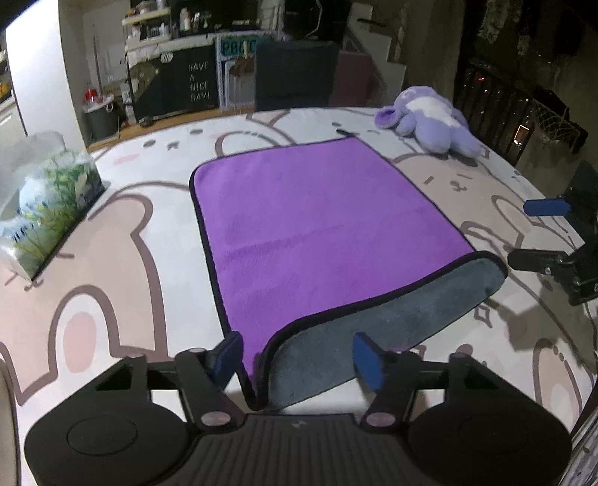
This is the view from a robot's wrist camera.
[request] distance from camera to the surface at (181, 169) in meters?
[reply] 0.354
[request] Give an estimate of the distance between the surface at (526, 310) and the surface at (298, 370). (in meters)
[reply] 0.282
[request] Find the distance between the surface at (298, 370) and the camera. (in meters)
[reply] 0.182
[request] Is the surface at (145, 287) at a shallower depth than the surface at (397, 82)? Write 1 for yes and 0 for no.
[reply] 1
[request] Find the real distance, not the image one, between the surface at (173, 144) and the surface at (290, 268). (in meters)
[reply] 0.328
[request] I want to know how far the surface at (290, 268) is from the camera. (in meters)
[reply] 0.253
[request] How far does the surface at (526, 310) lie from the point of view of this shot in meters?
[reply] 0.249
